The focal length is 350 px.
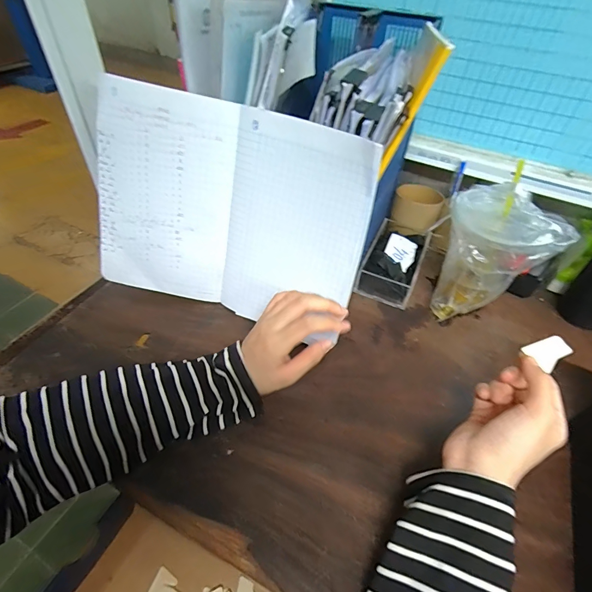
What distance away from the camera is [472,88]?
49.7cm

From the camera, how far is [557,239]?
1.220 feet

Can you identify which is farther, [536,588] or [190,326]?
[190,326]

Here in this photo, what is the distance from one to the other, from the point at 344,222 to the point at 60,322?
382mm

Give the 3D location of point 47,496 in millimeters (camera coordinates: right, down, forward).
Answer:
(-234, 189, 331)

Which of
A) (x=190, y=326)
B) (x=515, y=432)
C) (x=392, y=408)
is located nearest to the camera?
(x=515, y=432)

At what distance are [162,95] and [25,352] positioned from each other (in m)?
0.340

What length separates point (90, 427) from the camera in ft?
1.131

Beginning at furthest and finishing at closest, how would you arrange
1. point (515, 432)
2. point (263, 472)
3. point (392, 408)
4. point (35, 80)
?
point (35, 80) > point (392, 408) > point (263, 472) > point (515, 432)

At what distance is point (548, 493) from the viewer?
346 mm

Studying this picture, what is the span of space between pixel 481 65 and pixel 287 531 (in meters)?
0.605

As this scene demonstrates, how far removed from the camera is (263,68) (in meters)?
0.367

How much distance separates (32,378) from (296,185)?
375mm

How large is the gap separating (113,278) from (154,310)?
0.073 metres

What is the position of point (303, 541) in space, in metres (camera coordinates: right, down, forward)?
(0.007, 0.217, 0.311)

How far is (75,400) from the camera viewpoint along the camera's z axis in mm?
345

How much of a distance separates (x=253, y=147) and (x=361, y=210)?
14.1 cm

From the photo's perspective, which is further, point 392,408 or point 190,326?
point 190,326

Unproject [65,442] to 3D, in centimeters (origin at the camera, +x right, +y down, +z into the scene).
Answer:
(-21.9, 14.0, 33.4)

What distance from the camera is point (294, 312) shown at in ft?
1.118

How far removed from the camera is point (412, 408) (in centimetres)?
40.6

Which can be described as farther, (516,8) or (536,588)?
(516,8)

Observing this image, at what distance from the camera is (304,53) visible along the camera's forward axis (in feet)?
1.329
